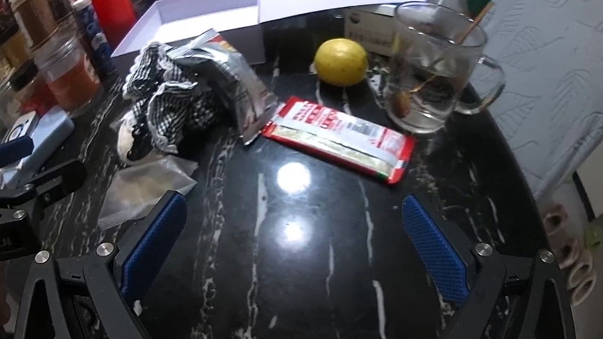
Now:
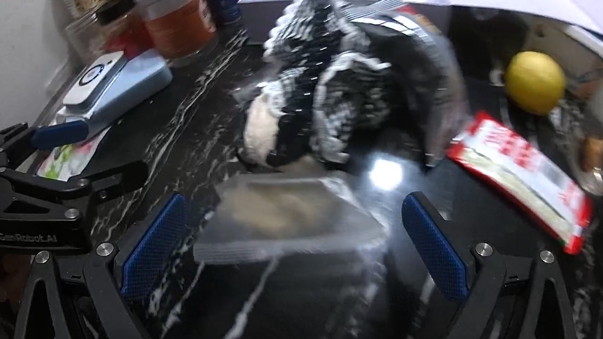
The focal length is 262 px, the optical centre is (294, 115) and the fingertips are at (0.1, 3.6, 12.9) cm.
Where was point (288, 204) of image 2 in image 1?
[143, 181]
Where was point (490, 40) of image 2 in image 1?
[315, 38]
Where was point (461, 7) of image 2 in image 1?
[272, 21]
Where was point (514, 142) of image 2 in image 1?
[319, 112]
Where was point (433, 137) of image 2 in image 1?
[241, 124]
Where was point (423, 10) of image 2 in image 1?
[233, 34]
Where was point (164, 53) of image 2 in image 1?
[65, 107]
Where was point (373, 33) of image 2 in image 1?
[187, 63]
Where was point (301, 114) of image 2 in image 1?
[143, 126]
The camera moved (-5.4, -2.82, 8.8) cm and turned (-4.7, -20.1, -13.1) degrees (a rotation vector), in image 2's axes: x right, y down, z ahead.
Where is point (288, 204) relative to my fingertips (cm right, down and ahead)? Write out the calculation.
Match in image 1: (143, 181)
Lens distortion: significant, but it mostly cancels in the depth
Corrected for the turn = (143, 181) rotated by (4.7, 20.1, 13.1) degrees = (242, 131)
Shift in y = 131 - 204 = -73 px
Pixels from centre = 131 - 115 = 16 px
Depth = (focal length * move down - pixels from centre * move ahead) / shift = (262 * (-2.82) - 16 * 8.8) / (-73) = (-738.84 - 140.8) / (-73) = -879.64 / (-73) = 12.0 cm
Right of the camera ~ -0.3 cm
Down from the camera ~ 4.3 cm
Offset = (right, down, depth) - fingertips = (-0.3, 4.3, 12.0) - (0.1, 3.6, 12.9) = (-0.4, 0.7, -0.9) cm
Between the fingers? yes
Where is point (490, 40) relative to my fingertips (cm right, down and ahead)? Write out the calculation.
Match in image 1: (315, 38)
Lens distortion: too large to triangulate
Depth by eye ~ 21.3 cm
Right of the camera ~ 20.8 cm
Down from the camera ~ -8.0 cm
Offset = (right, down, depth) - fingertips = (20.8, -8.0, 21.3) - (0.1, 3.6, 12.9) = (20.7, -11.6, 8.4) cm
Between the fingers? no
